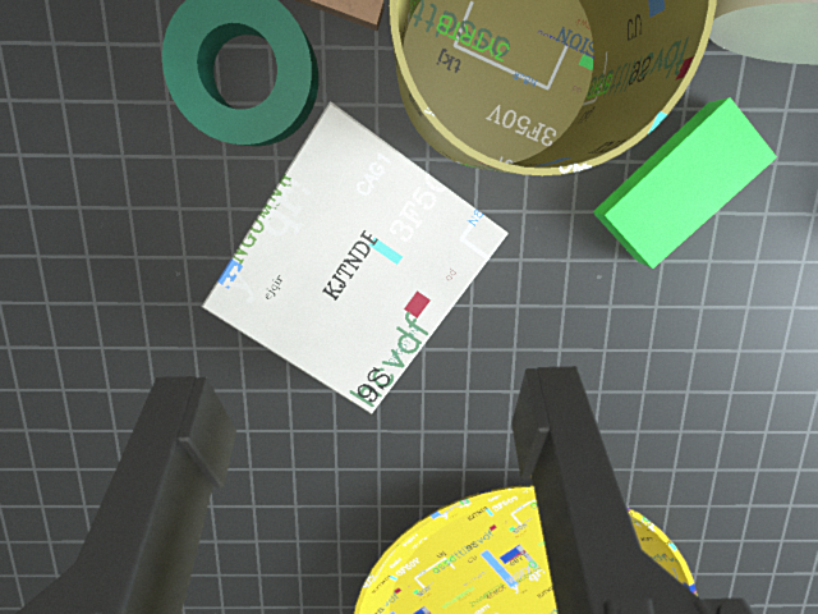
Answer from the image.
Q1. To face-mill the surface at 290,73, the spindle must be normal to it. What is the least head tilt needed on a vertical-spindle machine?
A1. 0 deg

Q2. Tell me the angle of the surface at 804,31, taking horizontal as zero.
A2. 90 deg

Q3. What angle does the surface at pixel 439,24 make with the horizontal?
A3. 0 deg

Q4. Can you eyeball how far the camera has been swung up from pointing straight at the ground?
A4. 15 deg

